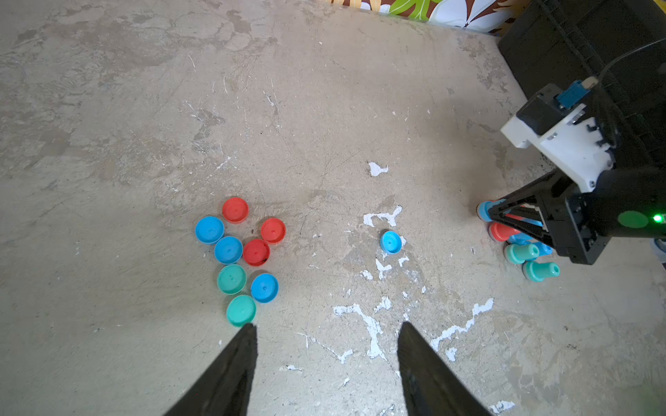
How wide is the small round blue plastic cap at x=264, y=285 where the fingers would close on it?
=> 2.6 centimeters.
